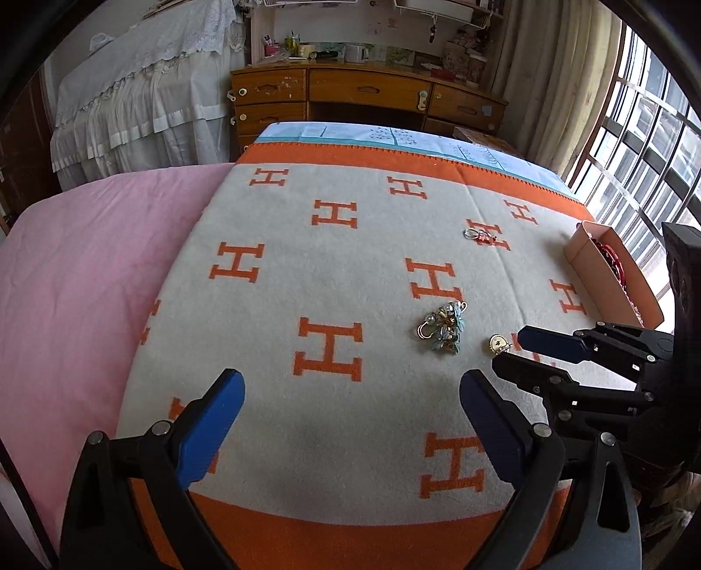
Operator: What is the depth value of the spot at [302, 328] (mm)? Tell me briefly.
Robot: From where the picture was taken, the spot at [302, 328] is about 193 mm away.
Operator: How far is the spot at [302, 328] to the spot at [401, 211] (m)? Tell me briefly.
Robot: Measured in 3D, the distance from the spot at [302, 328] to the spot at [401, 211] is 0.17 m.
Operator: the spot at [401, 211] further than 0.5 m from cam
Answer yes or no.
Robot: No
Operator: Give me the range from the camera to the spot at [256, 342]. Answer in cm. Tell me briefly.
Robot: The depth of the spot at [256, 342] is 18 cm.
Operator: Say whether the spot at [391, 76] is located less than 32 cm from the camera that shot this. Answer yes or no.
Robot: No
